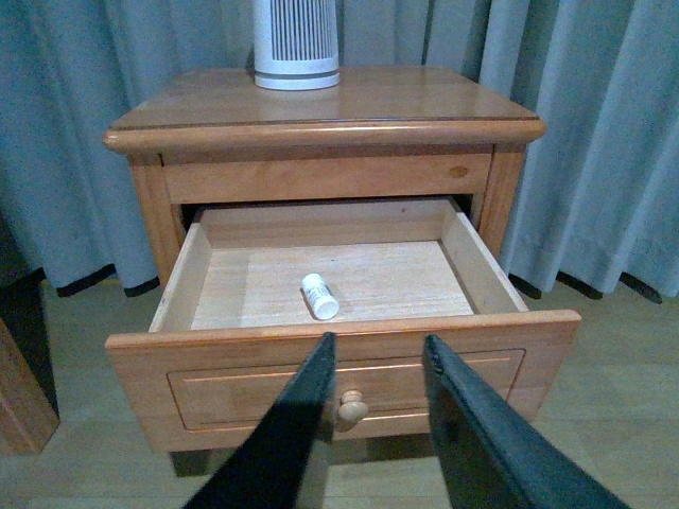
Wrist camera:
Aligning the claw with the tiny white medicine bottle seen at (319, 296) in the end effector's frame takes 0.030 meters to the left and 0.198 meters down.
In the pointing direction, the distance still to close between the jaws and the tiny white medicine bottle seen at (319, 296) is 0.307 meters.
